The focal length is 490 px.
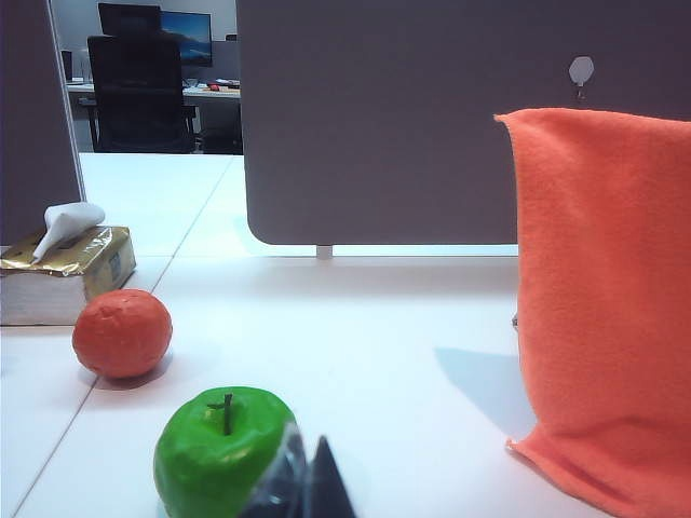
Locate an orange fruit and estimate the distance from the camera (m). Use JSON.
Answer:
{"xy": [122, 334], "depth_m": 0.375}

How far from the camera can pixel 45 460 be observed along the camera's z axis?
0.324m

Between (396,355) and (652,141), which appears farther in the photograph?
(396,355)

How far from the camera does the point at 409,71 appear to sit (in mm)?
582

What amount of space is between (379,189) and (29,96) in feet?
1.369

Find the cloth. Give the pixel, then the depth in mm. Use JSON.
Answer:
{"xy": [605, 302], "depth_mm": 300}

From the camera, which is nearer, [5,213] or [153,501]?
[153,501]

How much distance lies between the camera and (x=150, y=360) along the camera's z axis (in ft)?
1.290

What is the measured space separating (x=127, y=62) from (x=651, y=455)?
3443 mm

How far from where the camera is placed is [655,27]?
592 millimetres

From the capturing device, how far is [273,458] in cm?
26.0

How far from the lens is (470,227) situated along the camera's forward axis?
2.199 ft

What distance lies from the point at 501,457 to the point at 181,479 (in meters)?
0.212

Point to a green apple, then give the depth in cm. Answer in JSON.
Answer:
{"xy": [220, 449], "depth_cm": 25.1}

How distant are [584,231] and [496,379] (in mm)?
174

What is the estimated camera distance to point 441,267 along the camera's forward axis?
658mm

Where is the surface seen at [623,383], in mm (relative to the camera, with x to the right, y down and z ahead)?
(166, 76, 304)

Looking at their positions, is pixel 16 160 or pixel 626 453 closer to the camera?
pixel 626 453

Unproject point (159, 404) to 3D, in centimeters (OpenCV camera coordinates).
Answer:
(-15.1, 11.1, 38.0)

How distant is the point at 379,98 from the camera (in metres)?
0.591

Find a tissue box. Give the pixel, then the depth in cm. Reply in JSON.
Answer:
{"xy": [70, 270], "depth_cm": 46.8}
